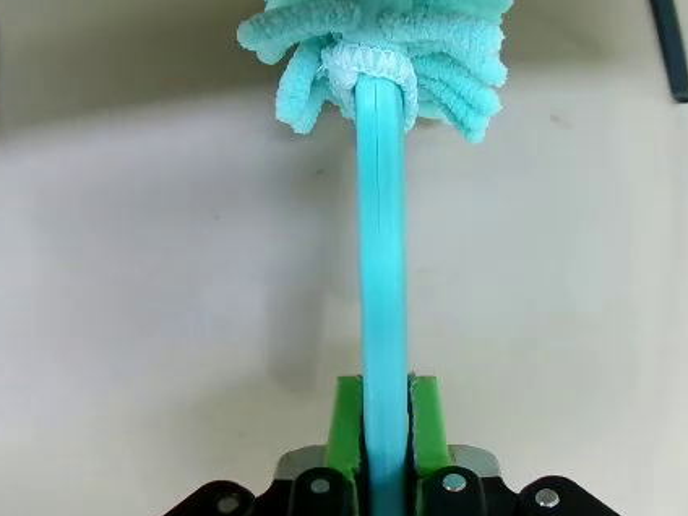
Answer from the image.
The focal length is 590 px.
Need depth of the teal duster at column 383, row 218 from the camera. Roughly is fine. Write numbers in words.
twelve centimetres

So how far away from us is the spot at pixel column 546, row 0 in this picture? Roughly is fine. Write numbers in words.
twenty centimetres

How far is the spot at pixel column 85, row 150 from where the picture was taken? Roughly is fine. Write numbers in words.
nineteen centimetres

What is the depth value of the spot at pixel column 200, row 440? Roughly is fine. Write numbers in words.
twenty centimetres

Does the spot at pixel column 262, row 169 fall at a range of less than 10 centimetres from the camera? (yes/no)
no

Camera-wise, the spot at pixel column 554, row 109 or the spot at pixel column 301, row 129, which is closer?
the spot at pixel column 301, row 129

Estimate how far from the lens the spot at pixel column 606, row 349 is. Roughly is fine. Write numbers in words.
twenty-one centimetres

